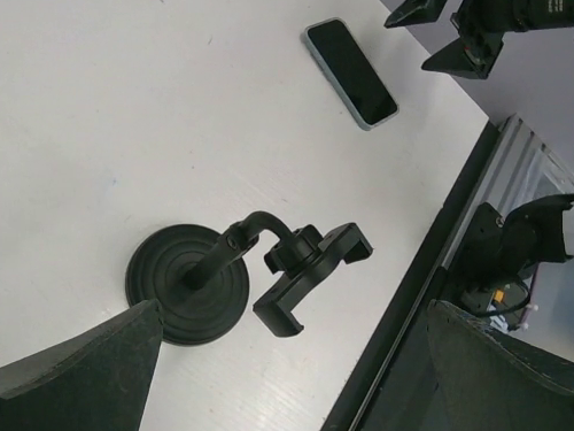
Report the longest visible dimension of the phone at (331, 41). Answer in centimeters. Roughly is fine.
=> 15 centimeters, roughly.
